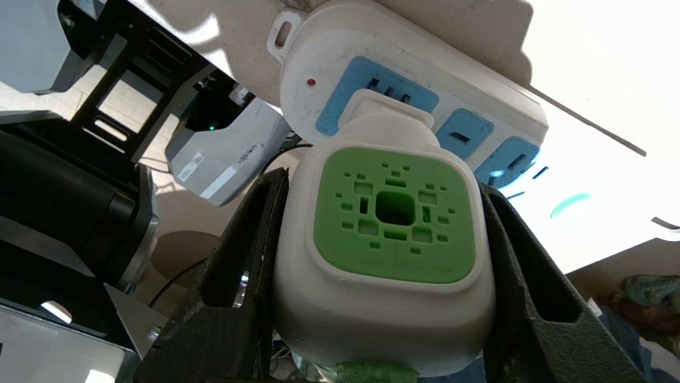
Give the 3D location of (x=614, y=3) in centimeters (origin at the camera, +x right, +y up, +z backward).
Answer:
(10.0, 6.8, -14.8)

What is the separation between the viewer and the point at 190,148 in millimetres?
820

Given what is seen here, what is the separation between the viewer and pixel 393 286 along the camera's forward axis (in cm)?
8.0

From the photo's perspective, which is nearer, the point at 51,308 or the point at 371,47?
the point at 371,47

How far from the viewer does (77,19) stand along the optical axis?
66.1 centimetres

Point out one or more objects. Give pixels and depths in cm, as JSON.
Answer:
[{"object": "long white plastic power strip", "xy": [440, 82], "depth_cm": 14.9}]

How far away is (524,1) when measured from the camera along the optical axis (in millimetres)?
154

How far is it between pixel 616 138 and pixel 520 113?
0.071 metres

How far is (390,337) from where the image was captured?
3.12 inches

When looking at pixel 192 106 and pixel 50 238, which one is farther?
pixel 192 106

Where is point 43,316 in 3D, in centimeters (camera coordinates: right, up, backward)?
(-18.8, -7.9, -25.4)

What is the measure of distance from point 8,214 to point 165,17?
0.215 meters

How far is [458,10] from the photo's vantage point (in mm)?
161

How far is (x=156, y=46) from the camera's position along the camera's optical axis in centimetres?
68.3

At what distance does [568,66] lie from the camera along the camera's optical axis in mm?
169

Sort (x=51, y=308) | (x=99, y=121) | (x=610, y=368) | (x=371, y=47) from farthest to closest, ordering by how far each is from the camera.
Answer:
1. (x=99, y=121)
2. (x=51, y=308)
3. (x=371, y=47)
4. (x=610, y=368)

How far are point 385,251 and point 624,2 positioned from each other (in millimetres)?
139

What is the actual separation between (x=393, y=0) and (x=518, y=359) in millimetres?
139
